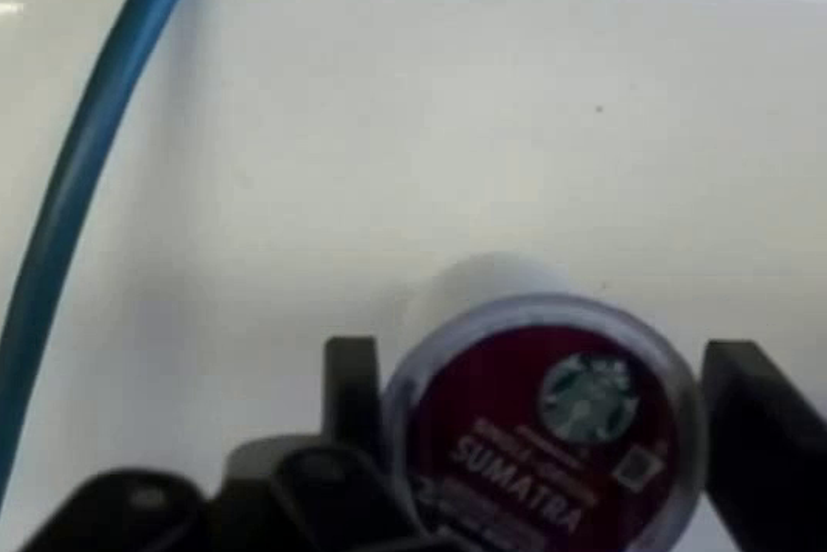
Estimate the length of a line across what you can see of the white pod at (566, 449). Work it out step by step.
Real size ~ 4.8 cm
Opposite edges: (430, 333), (676, 544)
Apparent size = sqrt((676 - 430)**2 + (544 - 333)**2) = 324 px
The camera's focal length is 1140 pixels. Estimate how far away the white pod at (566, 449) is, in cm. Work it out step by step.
Depth = focal length * real size / apparent size = 1140 * 4.8 / 324 = 16.9 cm
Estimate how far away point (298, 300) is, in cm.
24.6
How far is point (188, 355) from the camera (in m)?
0.253
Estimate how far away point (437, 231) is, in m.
0.239
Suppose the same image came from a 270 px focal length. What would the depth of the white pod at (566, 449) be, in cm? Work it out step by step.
Depth = focal length * real size / apparent size = 270 * 4.8 / 324 = 4.0 cm
